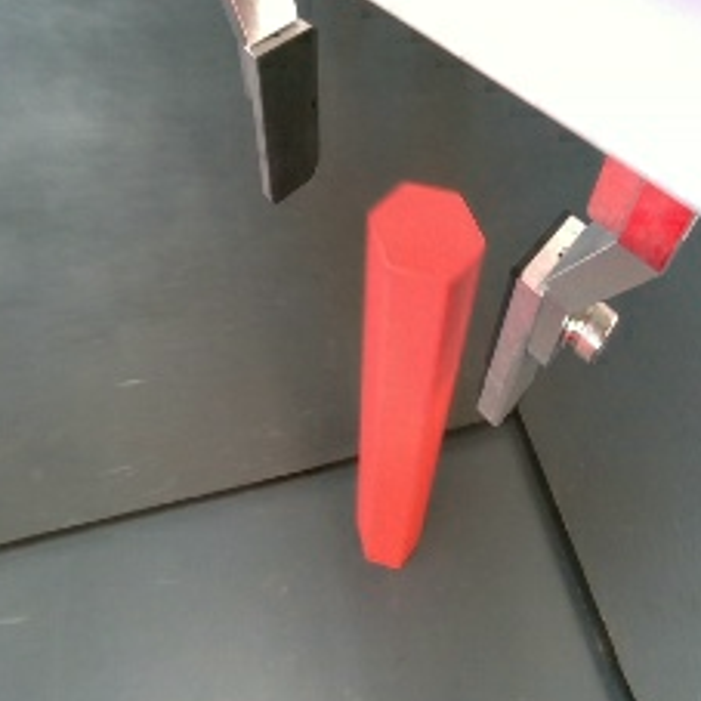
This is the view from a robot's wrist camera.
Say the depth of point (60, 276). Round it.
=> 23 cm
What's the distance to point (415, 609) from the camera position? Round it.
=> 23 cm
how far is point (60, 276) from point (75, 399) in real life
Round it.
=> 4 cm
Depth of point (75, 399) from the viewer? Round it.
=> 23 cm
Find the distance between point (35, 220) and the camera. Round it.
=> 22 cm
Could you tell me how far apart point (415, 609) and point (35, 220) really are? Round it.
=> 23 cm
